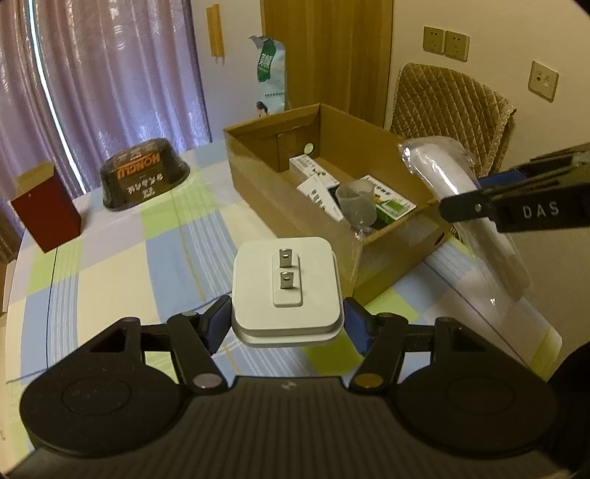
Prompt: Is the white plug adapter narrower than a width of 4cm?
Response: No.

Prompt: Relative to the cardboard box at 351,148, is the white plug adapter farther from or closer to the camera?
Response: Closer.

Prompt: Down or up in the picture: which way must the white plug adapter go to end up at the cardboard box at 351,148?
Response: Up.

